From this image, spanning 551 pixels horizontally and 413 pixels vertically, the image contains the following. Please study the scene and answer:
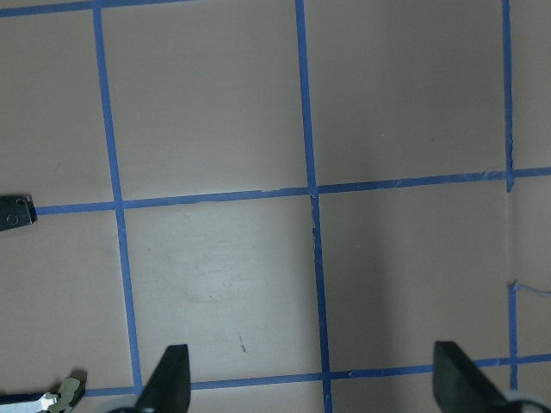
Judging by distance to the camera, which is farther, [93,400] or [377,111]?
[93,400]

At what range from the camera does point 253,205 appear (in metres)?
0.495

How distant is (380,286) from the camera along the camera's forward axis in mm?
505

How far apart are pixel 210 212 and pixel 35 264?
230mm

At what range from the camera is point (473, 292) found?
505 mm

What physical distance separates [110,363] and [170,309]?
10.6 centimetres

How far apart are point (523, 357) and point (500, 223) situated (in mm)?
179

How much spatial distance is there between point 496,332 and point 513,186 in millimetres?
188

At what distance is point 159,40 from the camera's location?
1.564 feet

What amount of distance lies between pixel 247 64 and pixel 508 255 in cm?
40.1

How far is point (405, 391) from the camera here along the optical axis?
518 millimetres

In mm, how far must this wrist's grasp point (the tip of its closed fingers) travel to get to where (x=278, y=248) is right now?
340

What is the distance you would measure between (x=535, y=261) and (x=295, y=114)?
352 mm

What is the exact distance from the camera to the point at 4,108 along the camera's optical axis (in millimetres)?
483

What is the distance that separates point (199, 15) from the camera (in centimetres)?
47.4

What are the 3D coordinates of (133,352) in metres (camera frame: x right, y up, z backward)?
(-0.185, -0.186, -0.513)

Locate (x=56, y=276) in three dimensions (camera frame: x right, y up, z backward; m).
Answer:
(-0.279, -0.087, -0.503)

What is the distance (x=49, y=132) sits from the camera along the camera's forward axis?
1.596 feet

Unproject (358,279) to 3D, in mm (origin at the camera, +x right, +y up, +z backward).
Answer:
(102, -90, -504)

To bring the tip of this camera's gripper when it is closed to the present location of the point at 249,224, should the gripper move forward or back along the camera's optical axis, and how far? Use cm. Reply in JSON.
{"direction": "forward", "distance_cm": 33.7}

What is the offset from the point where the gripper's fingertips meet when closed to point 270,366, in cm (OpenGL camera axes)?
(-2.1, -14.7, -35.4)

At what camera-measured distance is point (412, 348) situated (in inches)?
20.17

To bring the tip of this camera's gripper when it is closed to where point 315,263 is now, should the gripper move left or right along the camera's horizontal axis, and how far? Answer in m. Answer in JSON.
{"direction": "right", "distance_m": 0.035}
